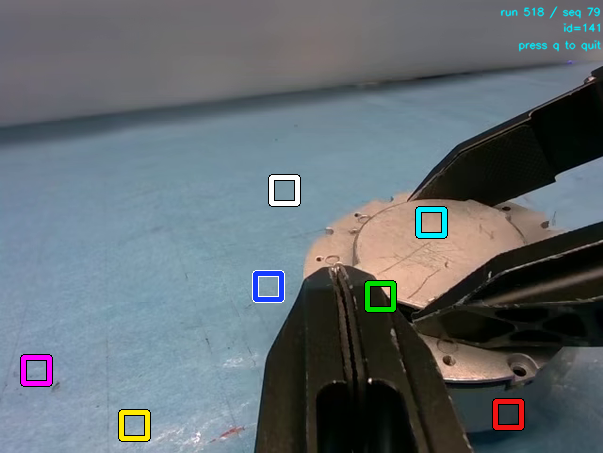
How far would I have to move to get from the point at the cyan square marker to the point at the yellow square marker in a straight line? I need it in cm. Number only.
12.4

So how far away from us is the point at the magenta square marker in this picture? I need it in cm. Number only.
14.9

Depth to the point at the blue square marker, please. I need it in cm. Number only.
19.0

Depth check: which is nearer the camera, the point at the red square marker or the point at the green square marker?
point at the green square marker

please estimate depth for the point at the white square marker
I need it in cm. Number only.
28.9

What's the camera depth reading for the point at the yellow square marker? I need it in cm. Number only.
12.7

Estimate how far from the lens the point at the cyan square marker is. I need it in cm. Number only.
12.8

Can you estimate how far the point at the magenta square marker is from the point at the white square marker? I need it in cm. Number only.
19.0

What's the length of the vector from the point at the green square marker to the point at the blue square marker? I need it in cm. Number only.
11.7

